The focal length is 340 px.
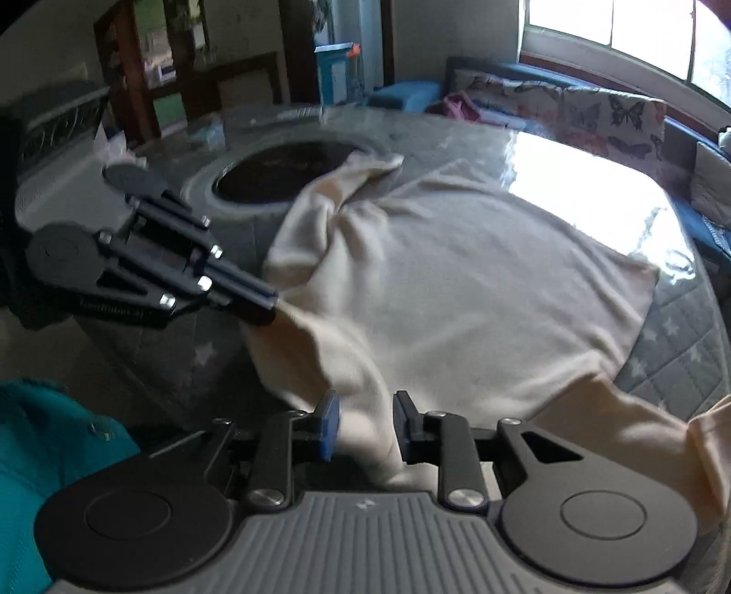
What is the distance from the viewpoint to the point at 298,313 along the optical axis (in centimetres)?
20.6

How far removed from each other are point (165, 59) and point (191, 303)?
14.490ft

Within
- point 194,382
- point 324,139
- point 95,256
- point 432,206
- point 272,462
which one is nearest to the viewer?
point 272,462

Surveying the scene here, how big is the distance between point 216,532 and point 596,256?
1.260 feet

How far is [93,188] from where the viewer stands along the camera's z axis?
14.0 centimetres

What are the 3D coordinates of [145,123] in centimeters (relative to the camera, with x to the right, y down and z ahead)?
(-227.9, -197.3, 249.8)

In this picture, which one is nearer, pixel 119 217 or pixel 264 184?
pixel 119 217

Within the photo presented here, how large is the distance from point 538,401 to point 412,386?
3.25 inches

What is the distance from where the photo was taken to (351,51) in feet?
8.827

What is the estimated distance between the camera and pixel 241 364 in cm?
23.1

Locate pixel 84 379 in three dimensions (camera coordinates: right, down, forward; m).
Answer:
(-0.261, 0.059, 0.227)

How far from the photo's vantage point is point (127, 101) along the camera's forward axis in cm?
275.5

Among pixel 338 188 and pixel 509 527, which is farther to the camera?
pixel 338 188

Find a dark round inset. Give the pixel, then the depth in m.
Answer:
(287, 168), 0.470 m

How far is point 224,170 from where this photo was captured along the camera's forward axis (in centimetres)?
49.3

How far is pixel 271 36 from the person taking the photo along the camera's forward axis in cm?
171.7

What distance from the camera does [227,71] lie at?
74.78 inches

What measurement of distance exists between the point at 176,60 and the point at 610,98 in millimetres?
3284
